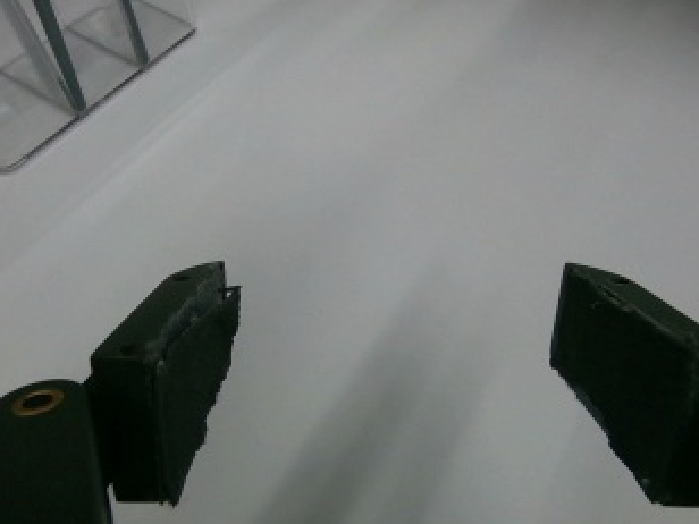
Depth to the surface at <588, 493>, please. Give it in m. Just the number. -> 0.161
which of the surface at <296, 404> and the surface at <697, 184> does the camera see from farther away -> surface at <697, 184>
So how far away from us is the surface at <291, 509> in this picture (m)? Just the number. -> 0.155
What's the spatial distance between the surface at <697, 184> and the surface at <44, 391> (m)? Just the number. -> 0.269
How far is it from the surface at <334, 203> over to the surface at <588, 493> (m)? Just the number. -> 0.144
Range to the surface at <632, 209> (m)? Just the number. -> 0.222
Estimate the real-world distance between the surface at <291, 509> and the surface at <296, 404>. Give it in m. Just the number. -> 0.033
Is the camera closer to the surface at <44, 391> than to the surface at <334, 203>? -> Yes.
